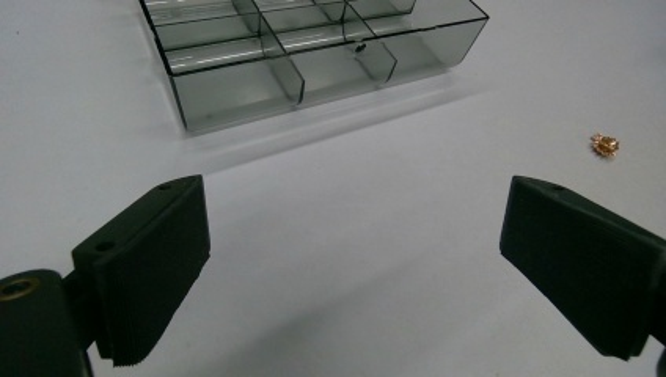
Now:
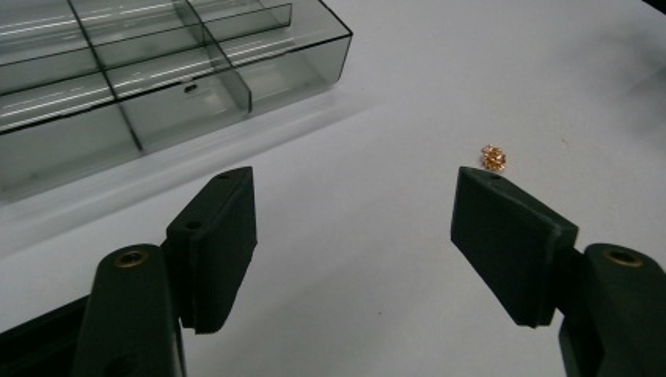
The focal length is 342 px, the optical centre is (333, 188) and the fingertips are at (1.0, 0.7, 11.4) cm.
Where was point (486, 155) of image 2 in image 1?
[597, 143]
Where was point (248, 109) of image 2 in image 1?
[387, 78]
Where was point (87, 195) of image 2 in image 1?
[250, 138]
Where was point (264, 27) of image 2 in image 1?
[385, 12]
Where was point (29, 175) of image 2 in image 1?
[205, 114]
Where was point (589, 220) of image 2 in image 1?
out of view
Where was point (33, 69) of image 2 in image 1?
[199, 30]
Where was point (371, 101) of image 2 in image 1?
[485, 85]
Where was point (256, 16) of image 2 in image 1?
[378, 2]
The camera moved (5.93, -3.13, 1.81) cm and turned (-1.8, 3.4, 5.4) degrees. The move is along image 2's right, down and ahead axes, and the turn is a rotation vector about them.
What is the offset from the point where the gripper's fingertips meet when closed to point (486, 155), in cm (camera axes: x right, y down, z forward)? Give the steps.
Same point in image 1: (597, 143)
Lens distortion: small
Without the rotation = (597, 143) rotated by (1.8, -3.4, -5.4) degrees = (562, 111)
Disparity in x = 562 − 486 = 76 px
Pixels from centre = 562 − 333 = 229 px
Depth = (focal length × move right − pixels from centre × move ahead) ÷ disparity = (342 × 5.93 − 229 × 1.81) ÷ 76 = (2028.06 − 414.49) ÷ 76 = 1613.57 ÷ 76 = 21.2 cm
Right of the camera = (x − centre x) × depth ÷ focal length = (486 − 333) × 21.2 ÷ 342 = 9.5 cm
Down from the camera = (y − centre y) × depth ÷ focal length = (155 − 188) × 21.2 ÷ 342 = -2.0 cm
Offset = (right, down, depth) − fingertips = (9.5, -2.0, 21.2) − (1.0, 0.7, 11.4) = (8.5, -2.7, 9.8) cm
Between the fingers? no
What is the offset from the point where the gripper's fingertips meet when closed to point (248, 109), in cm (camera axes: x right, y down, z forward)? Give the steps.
Same point in image 1: (387, 78)
Lens distortion: small
Without the rotation = (387, 78) rotated by (1.8, -3.4, -5.4) degrees = (356, 63)
Disparity in x = 356 − 248 = 108 px
Pixels from centre = 356 − 333 = 23 px
Depth = (focal length × move right − pixels from centre × move ahead) ÷ disparity = (342 × 5.93 − 23 × 1.81) ÷ 108 = (2028.06 − 41.63) ÷ 108 = 1986.43 ÷ 108 = 18.4 cm
Right of the camera = (x − centre x) × depth ÷ focal length = (248 − 333) × 18.4 ÷ 342 = -4.6 cm
Down from the camera = (y − centre y) × depth ÷ focal length = (109 − 188) × 18.4 ÷ 342 = -4.3 cm
Offset = (right, down, depth) − fingertips = (-4.6, -4.3, 18.4) − (1.0, 0.7, 11.4) = (-5.6, -5.0, 7.0) cm
Between the fingers? no
